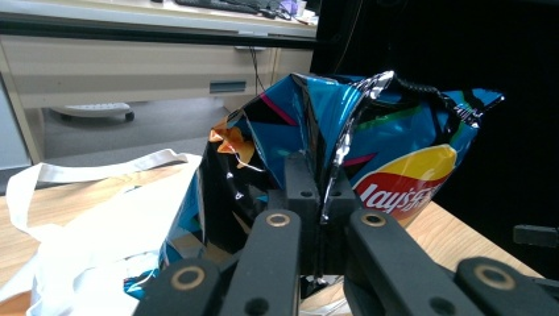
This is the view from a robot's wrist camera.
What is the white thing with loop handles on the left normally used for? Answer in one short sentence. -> It looks like a bag, which is normally used for carrying things.
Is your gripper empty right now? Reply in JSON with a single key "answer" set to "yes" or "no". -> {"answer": "no"}
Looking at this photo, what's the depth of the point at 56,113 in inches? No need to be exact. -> About 66 inches
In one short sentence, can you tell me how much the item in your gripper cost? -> I can't tell its price from this photo.
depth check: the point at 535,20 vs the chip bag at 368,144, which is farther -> The point at 535,20
